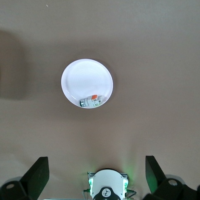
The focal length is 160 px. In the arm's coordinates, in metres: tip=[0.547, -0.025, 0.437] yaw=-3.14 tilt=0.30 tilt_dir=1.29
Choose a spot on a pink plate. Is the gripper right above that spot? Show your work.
Pink plate: pixel (86, 80)
Where the gripper would land: (114, 65)
Gap right in the image ≈ -0.097 m
Gap up in the image ≈ -0.054 m
Image right, in the arm's axes = (cos(yaw), sin(yaw)) = (cos(-3.14), sin(-3.14)) = (-1.000, -0.002)
Image up, in the arm's axes = (-sin(yaw), cos(yaw)) = (0.002, -1.000)
Move = gap right * image right + gap up * image up = -0.097 * (-1.000, -0.002) + (-0.054) * (0.002, -1.000) = (0.097, 0.054) m
Goal = tip + move = (0.547, -0.025) + (0.097, 0.054) = (0.644, 0.029) m
Length of the move = sqrt(0.097^2 + 0.054^2) = 0.111 m
Lined up (within 0.02 m)? 0.111 >= 0.02, so no
